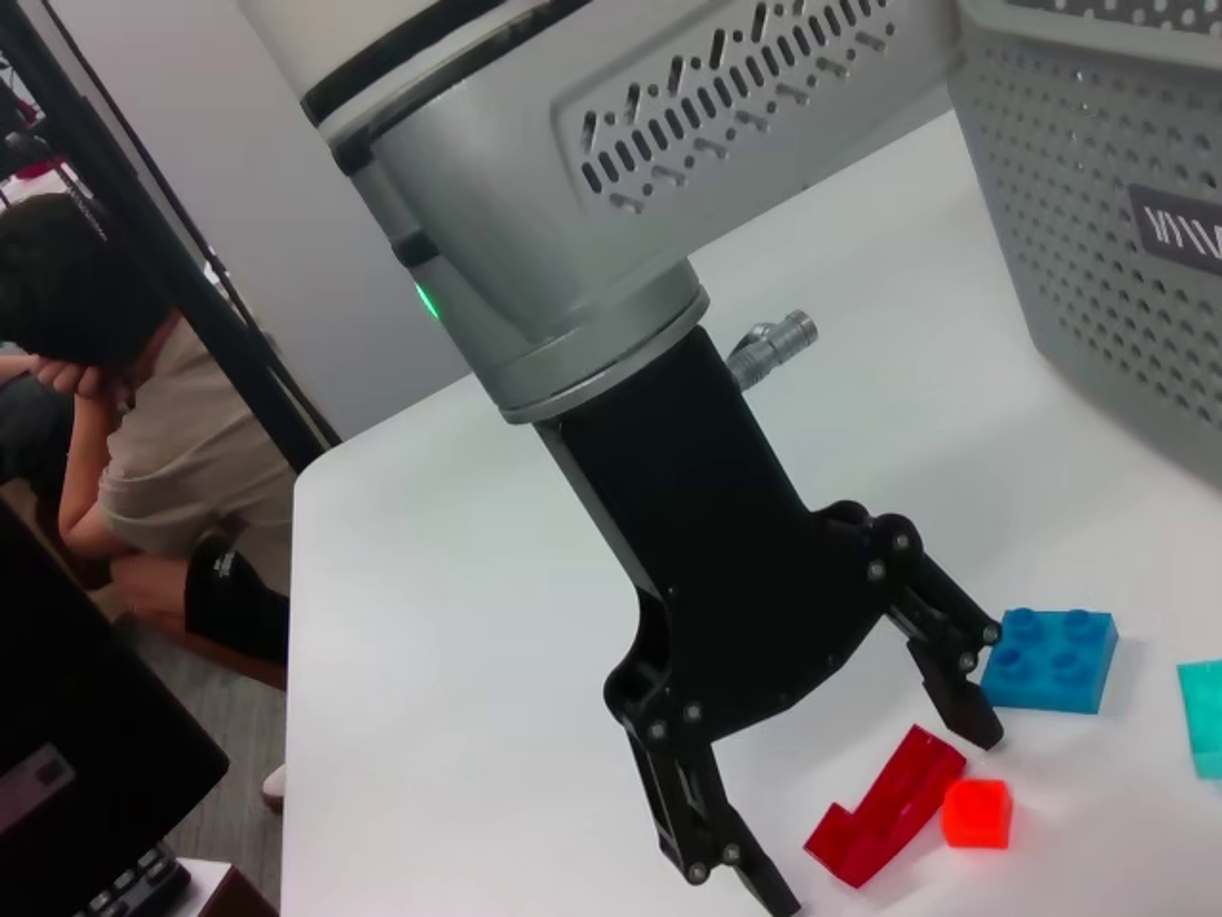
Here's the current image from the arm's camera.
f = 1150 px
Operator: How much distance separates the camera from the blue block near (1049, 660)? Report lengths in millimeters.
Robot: 335
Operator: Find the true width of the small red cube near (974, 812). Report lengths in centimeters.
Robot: 1.7
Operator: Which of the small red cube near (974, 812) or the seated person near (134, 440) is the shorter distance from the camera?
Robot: small red cube
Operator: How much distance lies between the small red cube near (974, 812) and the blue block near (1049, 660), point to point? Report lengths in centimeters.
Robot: 5.3
